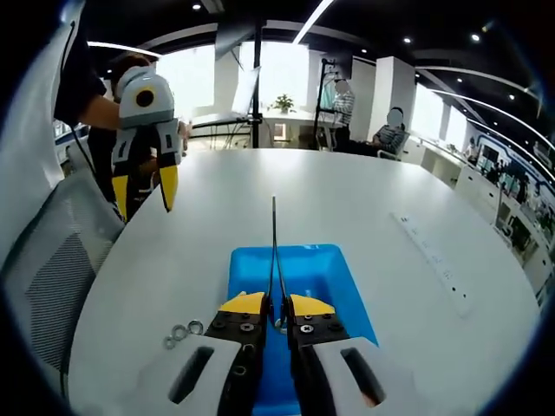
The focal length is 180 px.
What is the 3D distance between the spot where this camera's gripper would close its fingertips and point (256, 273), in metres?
0.089

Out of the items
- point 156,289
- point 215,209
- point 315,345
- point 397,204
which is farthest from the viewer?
point 397,204

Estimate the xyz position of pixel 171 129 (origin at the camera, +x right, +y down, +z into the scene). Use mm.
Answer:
(-136, -105, 187)

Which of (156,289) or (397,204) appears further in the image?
(397,204)

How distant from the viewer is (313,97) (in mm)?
3395

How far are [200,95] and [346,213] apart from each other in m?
4.349

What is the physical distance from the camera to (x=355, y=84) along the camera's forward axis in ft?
10.386

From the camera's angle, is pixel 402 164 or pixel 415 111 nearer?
pixel 402 164

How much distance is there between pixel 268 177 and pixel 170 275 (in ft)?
1.132

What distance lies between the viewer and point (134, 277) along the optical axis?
0.190 metres

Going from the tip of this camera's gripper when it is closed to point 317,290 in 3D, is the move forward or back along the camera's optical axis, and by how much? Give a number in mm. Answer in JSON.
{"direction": "forward", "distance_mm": 82}

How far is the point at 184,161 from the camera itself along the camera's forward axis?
571 mm

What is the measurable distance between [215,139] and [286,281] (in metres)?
4.161

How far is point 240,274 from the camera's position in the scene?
198mm

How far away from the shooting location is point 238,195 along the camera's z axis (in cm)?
39.0

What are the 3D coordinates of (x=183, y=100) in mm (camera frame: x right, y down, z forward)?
(-2149, -2528, 3168)

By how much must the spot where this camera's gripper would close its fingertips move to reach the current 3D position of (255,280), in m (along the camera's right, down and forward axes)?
(-0.032, 0.021, 0.085)

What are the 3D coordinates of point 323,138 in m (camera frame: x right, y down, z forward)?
(0.575, -0.957, 2.197)

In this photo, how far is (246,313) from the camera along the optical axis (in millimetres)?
81

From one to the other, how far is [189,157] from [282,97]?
8.823 feet

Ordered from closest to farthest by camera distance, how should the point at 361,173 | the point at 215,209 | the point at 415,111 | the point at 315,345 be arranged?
the point at 315,345 < the point at 215,209 < the point at 361,173 < the point at 415,111

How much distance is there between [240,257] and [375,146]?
223.1 centimetres

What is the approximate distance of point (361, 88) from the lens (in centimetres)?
320.3

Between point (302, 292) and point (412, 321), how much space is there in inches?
6.29

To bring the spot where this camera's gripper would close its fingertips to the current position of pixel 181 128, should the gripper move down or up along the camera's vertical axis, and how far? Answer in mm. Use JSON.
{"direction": "up", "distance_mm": 177}

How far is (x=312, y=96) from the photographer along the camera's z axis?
11.097ft

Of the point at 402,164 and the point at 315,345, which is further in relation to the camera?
the point at 402,164
